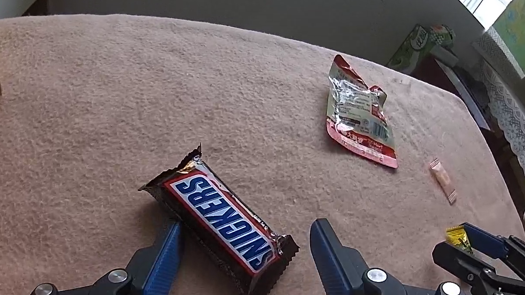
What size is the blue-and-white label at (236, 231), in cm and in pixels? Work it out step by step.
Physical size ≈ 5.3 cm
Edge pixels: (184, 178), (267, 262)
Size in pixels = √((267 - 184)² + (262 - 178)²) = 118 px
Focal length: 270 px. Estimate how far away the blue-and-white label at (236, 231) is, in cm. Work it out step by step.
Distance from the camera = focal length × physical size / size in pixels = 270 × 5.3 / 118 = 12.1 cm
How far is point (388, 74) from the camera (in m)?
0.30
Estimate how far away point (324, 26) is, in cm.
72.3
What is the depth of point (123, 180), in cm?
12.7
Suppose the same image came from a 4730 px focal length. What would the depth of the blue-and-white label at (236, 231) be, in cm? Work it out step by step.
Distance from the camera = focal length × physical size / size in pixels = 4730 × 5.3 / 118 = 212.4 cm
